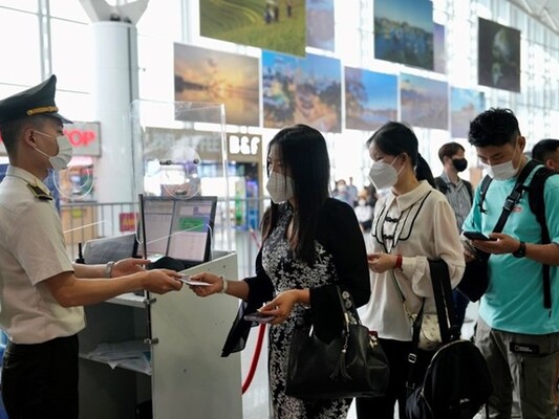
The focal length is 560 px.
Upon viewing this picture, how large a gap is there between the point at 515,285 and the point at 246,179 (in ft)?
26.8

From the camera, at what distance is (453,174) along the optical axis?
174 inches

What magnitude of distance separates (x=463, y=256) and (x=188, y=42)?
345 inches

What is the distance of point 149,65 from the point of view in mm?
8983

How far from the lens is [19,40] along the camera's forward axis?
8112 mm

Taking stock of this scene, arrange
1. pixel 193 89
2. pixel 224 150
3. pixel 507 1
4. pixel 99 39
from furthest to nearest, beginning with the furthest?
1. pixel 507 1
2. pixel 193 89
3. pixel 99 39
4. pixel 224 150

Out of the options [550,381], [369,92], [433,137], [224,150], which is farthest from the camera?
[433,137]

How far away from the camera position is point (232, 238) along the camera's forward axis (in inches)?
116

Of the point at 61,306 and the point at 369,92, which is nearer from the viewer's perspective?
the point at 61,306

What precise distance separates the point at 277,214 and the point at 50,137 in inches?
30.2

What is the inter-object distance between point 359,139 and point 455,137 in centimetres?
319

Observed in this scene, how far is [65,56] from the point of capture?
28.2 feet

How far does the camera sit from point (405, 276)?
1.99 metres

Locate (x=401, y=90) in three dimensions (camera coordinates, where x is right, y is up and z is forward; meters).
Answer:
(2.83, 2.77, 12.93)

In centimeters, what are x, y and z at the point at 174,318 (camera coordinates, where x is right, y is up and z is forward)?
(-40, -42, 212)

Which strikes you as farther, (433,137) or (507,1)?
(507,1)

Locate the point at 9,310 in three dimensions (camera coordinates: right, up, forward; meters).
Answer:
(-0.81, -0.30, 1.67)

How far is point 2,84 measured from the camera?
791 centimetres

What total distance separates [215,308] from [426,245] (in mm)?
936

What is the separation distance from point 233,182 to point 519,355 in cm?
762

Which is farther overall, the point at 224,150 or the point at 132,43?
the point at 132,43

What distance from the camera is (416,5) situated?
424 inches

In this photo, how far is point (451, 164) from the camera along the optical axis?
4.37 metres
